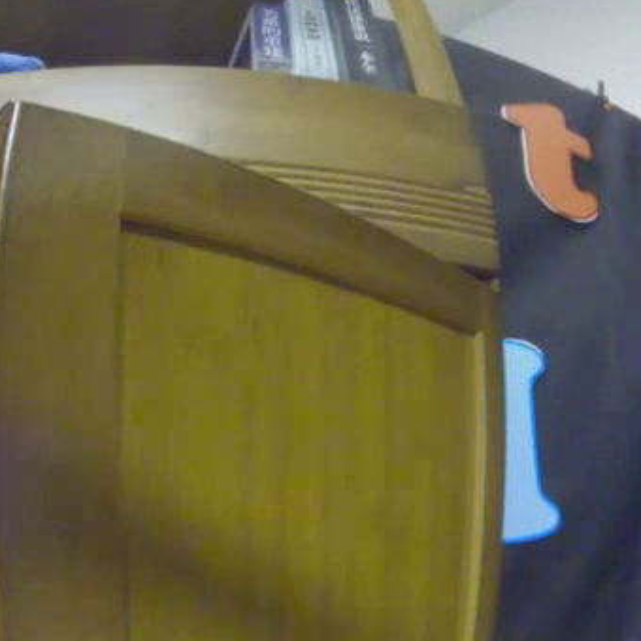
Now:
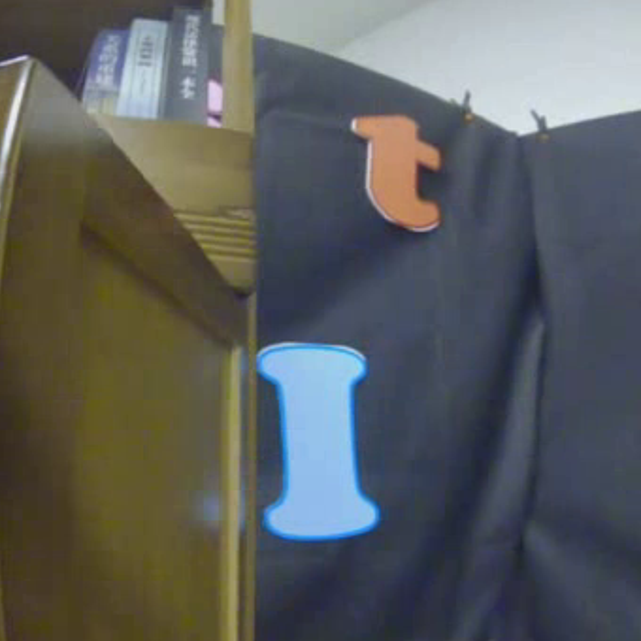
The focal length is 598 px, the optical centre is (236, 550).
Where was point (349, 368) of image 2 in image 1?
[530, 363]
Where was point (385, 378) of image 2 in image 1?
[562, 374]
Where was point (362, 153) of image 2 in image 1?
[517, 141]
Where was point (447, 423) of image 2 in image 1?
[622, 422]
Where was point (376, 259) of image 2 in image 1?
[544, 250]
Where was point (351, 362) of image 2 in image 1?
[531, 357]
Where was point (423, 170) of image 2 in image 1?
[576, 160]
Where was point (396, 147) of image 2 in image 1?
[548, 136]
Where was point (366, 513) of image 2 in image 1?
[549, 516]
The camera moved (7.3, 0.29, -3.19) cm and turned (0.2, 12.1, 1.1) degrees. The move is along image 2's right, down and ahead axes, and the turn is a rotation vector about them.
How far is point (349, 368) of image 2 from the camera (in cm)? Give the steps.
Match in image 1: (530, 363)
Lens distortion: too large to triangulate
Estimated depth ≈ 82.4 cm
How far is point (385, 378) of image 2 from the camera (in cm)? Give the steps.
Match in image 1: (562, 374)
Lens distortion: too large to triangulate
Estimated depth ≈ 85.2 cm
